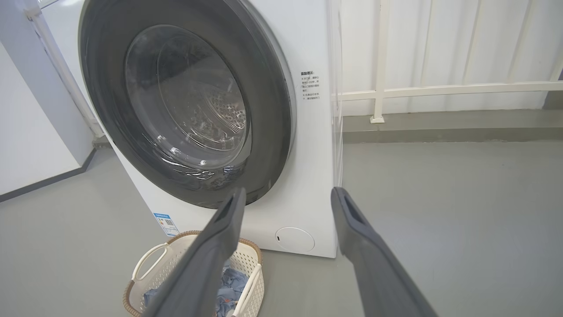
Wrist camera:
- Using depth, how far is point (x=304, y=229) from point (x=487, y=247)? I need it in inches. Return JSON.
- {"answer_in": 17.7}
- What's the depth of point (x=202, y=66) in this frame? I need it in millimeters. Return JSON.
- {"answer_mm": 394}
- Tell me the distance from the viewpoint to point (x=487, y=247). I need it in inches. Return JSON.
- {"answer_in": 19.6}
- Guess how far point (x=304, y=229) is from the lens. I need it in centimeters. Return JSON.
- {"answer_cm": 49.9}
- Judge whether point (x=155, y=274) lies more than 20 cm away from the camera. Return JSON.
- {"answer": true}
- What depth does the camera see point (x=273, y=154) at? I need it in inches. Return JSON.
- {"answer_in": 14.6}
